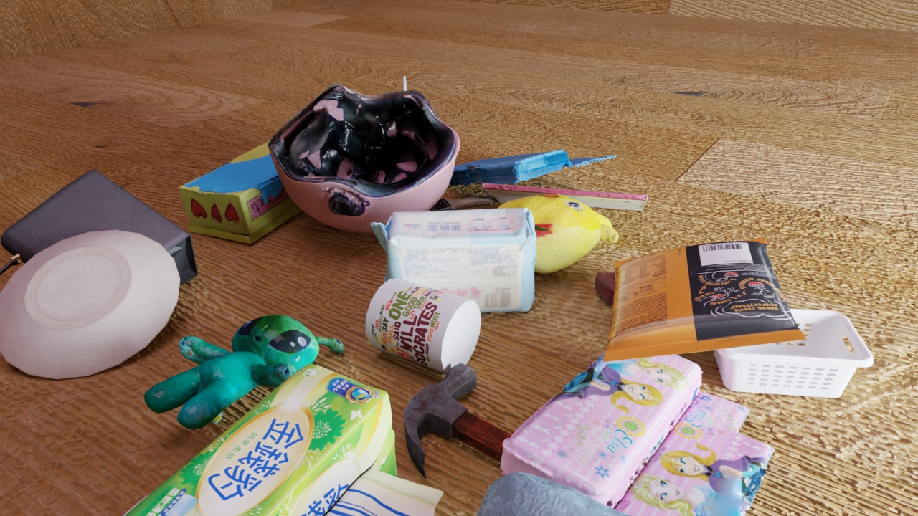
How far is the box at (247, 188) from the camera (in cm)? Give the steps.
Endpoints: (189, 230), (281, 182)
True size ≈ 15.5 cm
Apparent size = √((281 − 189)² + (230 − 182)²) = 104 px
Focal length ≈ 660 px
Distance = focal length × true size ÷ apparent size = 660 × 15.5 ÷ 104 = 98.4 cm
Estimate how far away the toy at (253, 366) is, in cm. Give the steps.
Endpoints: (148, 407), (301, 322)
True size ≈ 16.3 cm
Apparent size = √((301 − 148)² + (407 − 322)²) = 175 px
Distance = focal length × true size ÷ apparent size = 660 × 16.3 ÷ 175 = 61.5 cm
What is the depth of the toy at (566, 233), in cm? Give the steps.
Endpoints: (534, 271), (615, 229)
True size ≈ 11.4 cm
Apparent size = √((615 − 534)² + (271 − 229)²) = 91 px
Distance = focal length × true size ÷ apparent size = 660 × 11.4 ÷ 91 = 82.7 cm
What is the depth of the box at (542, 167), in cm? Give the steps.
Endpoints: (451, 177), (616, 156)
True size ≈ 24.9 cm
Apparent size = √((616 − 451)² + (177 − 156)²) = 166 px
Distance = focal length × true size ÷ apparent size = 660 × 24.9 ÷ 166 = 99.0 cm
